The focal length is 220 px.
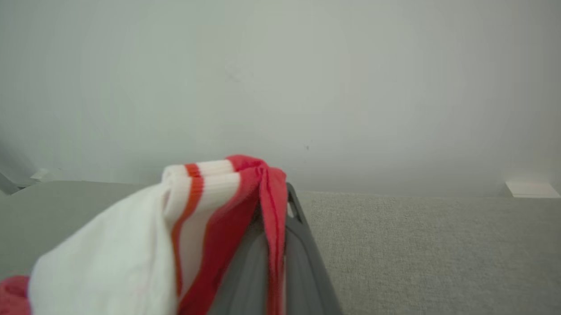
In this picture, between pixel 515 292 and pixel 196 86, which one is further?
pixel 196 86

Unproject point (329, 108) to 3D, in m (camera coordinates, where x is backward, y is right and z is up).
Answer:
(-0.363, 0.080, 0.080)

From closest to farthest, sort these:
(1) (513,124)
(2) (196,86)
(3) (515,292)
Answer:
1. (3) (515,292)
2. (1) (513,124)
3. (2) (196,86)

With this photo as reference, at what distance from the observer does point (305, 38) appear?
1.002 feet

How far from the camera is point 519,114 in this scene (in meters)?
0.279

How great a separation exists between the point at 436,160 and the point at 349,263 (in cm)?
27.0

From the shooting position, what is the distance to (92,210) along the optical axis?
348mm

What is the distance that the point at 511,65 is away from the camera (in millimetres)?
249

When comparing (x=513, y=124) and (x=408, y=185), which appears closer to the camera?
(x=513, y=124)

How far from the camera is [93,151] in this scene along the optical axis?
0.605m

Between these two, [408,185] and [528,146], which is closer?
[528,146]

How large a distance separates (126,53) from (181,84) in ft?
0.408

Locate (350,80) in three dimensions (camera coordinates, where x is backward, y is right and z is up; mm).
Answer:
(-324, 103, 113)

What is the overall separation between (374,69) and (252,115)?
0.224m

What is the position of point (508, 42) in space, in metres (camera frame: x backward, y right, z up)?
(-0.237, 0.261, 0.132)

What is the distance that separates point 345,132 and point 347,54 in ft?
0.421

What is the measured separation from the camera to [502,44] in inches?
9.43

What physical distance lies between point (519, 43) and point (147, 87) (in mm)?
596

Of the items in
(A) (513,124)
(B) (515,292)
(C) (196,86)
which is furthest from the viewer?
(C) (196,86)

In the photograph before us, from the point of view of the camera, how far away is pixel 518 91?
26.3cm

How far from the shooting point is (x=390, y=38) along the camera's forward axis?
274mm

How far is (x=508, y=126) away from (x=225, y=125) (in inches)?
18.30

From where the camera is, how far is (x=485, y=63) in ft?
0.844
